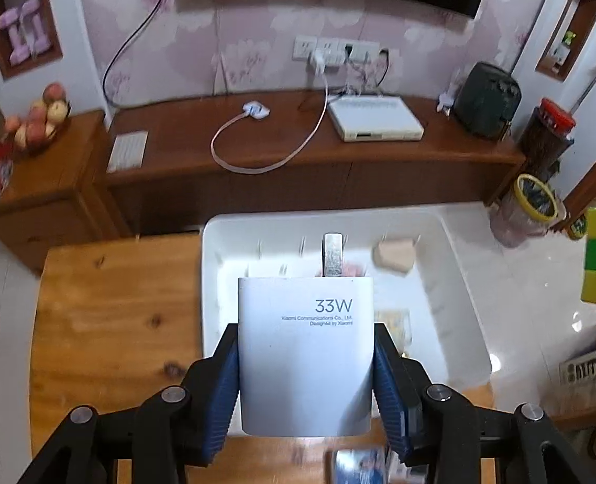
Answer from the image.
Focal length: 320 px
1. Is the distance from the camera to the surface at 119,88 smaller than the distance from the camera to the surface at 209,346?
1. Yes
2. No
2. No
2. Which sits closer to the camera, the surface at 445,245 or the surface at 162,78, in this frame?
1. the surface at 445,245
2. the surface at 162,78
1. the surface at 445,245
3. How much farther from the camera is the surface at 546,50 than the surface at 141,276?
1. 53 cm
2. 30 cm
1. 53 cm
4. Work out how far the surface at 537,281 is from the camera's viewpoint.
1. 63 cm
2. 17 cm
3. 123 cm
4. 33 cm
3. 123 cm
